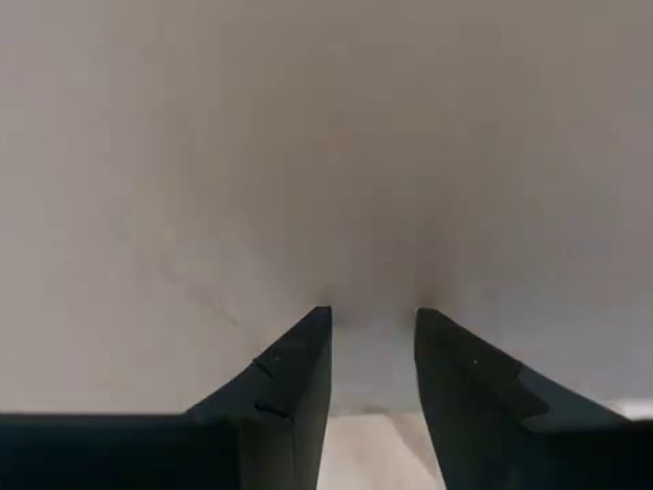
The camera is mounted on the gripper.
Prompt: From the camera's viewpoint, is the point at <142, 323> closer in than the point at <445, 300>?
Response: no

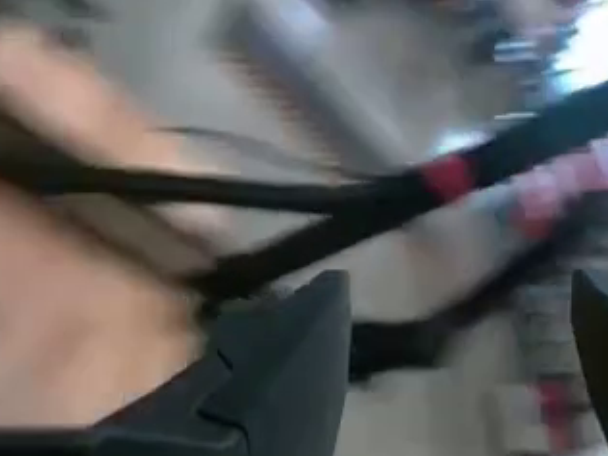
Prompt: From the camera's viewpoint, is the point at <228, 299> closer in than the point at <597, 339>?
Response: no

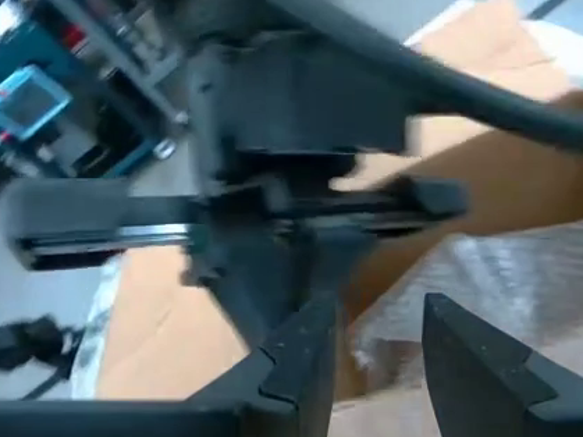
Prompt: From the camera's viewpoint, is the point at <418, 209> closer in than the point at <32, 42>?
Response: yes

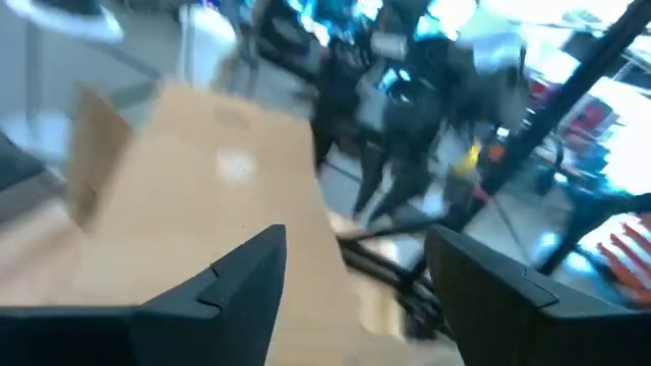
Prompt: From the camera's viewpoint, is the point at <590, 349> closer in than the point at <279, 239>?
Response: yes

